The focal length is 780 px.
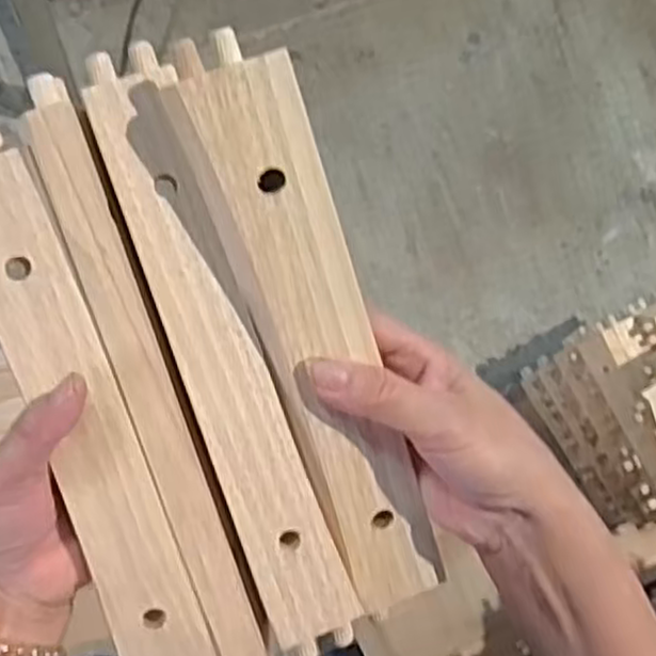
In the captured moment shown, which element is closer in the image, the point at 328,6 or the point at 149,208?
the point at 149,208

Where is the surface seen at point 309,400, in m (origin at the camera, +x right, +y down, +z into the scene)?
(-0.008, 0.030, 0.325)

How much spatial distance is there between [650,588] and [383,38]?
1063mm

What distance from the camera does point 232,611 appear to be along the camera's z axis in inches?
13.32

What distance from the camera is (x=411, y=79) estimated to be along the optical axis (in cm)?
146.3

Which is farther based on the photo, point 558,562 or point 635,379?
point 635,379

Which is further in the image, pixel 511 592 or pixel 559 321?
pixel 559 321

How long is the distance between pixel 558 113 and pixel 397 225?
394mm

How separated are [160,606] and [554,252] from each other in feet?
3.807

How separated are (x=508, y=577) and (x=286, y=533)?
0.098m

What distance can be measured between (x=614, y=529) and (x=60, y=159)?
1.025 meters

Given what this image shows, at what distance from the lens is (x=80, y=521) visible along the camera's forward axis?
0.331 m

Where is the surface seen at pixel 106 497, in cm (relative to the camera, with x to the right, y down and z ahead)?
(-9.4, 7.2, 33.0)

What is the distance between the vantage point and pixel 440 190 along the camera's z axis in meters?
1.384

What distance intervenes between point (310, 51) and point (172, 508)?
1.283 meters

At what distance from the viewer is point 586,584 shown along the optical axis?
32.7 centimetres

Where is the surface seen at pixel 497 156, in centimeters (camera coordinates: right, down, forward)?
(31.1, -31.5, 141.5)

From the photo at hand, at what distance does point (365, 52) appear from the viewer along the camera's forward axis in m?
1.477

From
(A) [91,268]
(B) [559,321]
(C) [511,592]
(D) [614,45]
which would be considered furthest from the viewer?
(D) [614,45]

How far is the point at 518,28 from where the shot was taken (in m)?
1.499

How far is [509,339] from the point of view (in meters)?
1.338

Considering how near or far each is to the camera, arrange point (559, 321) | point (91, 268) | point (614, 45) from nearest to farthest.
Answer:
1. point (91, 268)
2. point (559, 321)
3. point (614, 45)

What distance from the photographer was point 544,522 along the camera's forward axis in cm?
32.2
